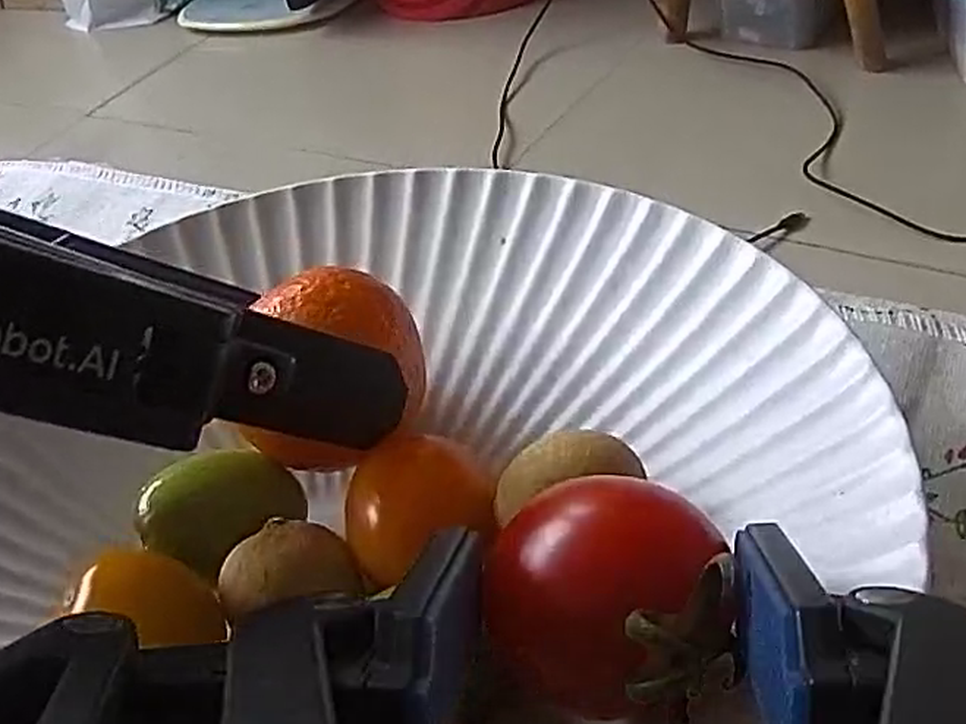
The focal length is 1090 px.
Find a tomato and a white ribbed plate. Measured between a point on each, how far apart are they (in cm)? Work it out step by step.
Tomato: at (601, 550), depth ≈ 13.6 cm
White ribbed plate: at (569, 305), depth ≈ 23.1 cm
Offset across the image ≈ 3.1 cm
Depth offset = 23.1 - 13.6 = 9.5 cm
Straight-line distance = √(offset across the image² + depth offset²) = √(3.1² + 9.5²) = 10.0 cm
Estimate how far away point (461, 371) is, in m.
0.231
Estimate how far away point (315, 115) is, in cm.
112.9
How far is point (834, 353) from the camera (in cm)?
19.2
